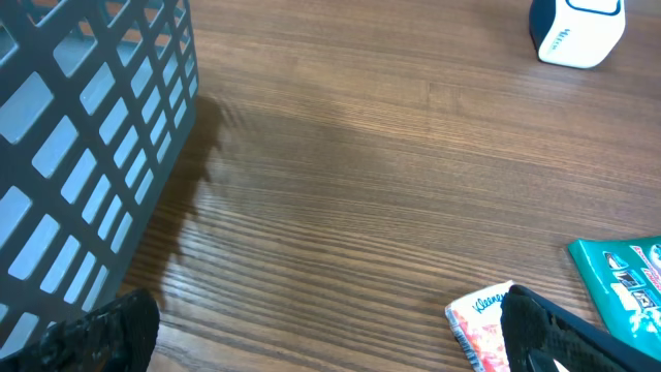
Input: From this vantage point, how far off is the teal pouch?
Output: 28 cm.
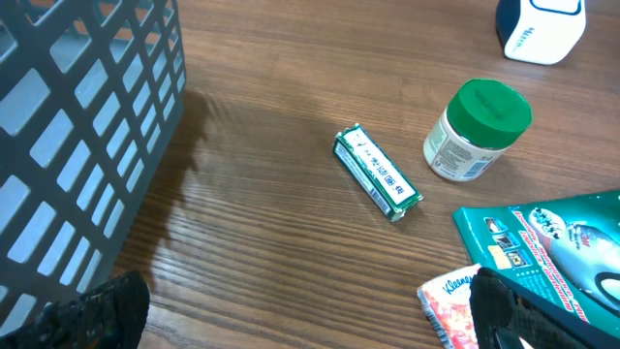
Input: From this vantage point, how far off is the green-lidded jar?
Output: 26 cm.
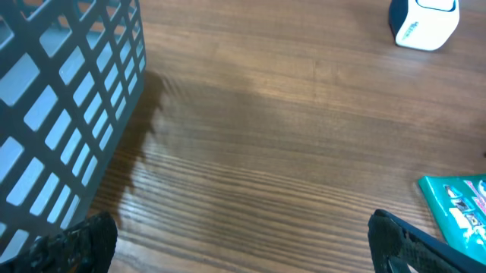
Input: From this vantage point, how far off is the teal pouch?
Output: 28 cm.
